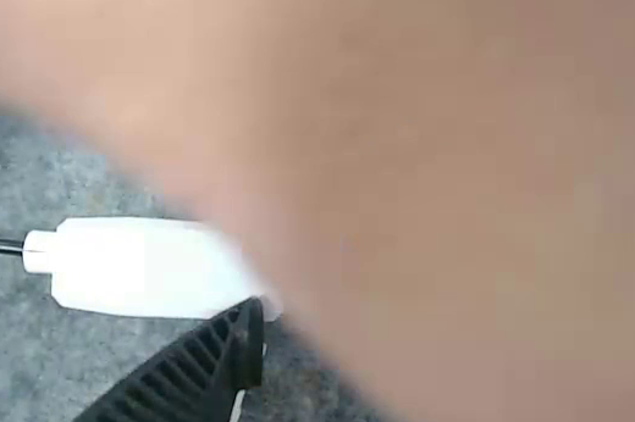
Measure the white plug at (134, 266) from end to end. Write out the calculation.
Real size ≈ 5.6 cm
Edges: (23, 262), (250, 271)
Size in pixels = √((250 - 23)² + (271 - 262)²) = 227 px
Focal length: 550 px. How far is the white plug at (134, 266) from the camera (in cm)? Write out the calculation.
Distance from the camera = focal length · real size / size in pixels = 550 · 5.6 / 227 = 13.6 cm
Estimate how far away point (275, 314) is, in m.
0.144
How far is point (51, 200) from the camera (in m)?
0.141
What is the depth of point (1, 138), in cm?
14.1
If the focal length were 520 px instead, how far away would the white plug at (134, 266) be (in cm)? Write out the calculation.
Distance from the camera = focal length · real size / size in pixels = 520 · 5.6 / 227 = 12.8 cm
